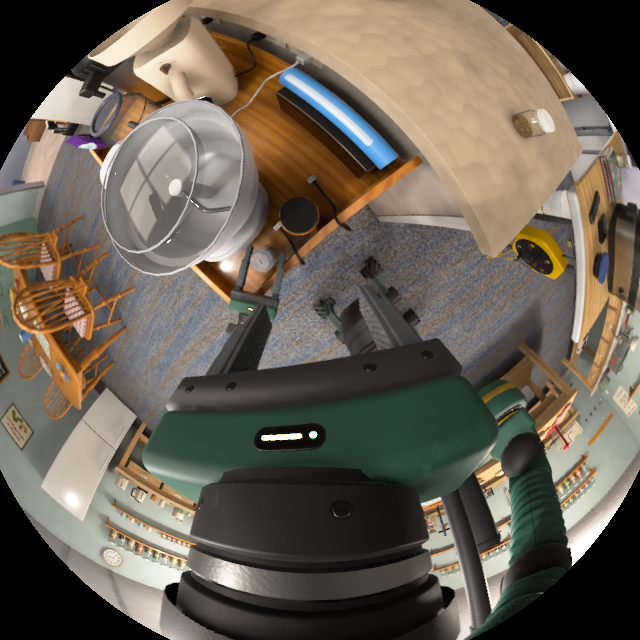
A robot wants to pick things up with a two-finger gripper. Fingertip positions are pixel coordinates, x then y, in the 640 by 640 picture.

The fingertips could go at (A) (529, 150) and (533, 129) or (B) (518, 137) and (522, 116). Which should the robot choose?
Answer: B

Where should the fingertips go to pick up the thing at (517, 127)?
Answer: [[511, 111], [527, 141]]

